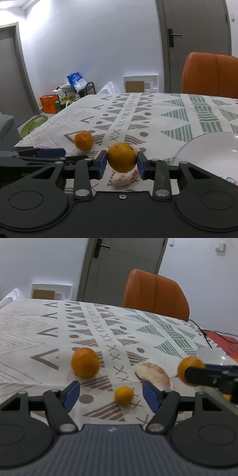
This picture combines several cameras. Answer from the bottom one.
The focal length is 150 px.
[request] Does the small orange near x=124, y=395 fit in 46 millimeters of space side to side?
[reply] Yes.
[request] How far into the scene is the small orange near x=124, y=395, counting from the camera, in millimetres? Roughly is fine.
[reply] About 176 millimeters.
